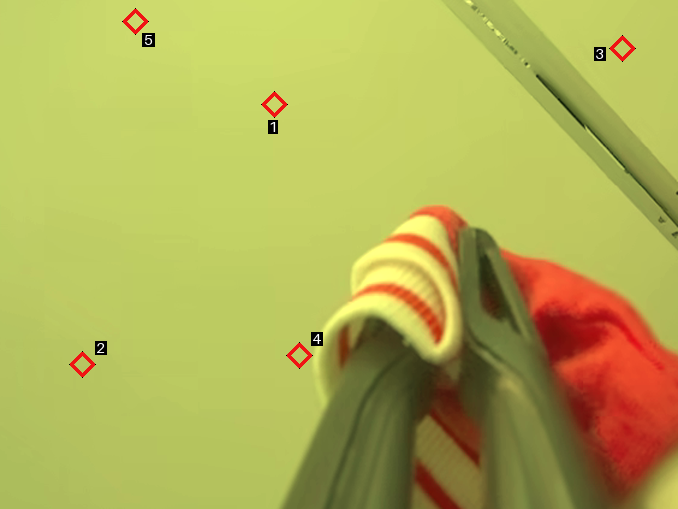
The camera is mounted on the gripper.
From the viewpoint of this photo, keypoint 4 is 53cm away.
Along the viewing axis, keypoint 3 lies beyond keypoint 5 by 17cm.
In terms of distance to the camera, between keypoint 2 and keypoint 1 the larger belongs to keypoint 1.
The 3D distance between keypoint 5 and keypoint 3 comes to 60cm.
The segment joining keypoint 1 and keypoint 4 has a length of 24cm.
